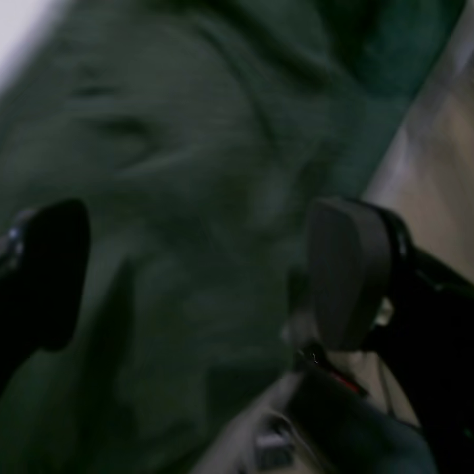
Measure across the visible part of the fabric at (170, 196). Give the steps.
Actual size ~ 15.9 cm
Edges: (20, 72), (286, 293)
Size in the image = sqrt((286 - 20)**2 + (293 - 72)**2) = 346 px
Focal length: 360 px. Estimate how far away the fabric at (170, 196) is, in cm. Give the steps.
Distance = focal length * actual size / size in the image = 360 * 15.9 / 346 = 16.5 cm
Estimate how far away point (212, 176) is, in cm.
16.3
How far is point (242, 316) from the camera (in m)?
0.16
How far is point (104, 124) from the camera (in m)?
0.17
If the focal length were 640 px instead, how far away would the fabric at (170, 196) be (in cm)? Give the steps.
Distance = focal length * actual size / size in the image = 640 * 15.9 / 346 = 29.4 cm
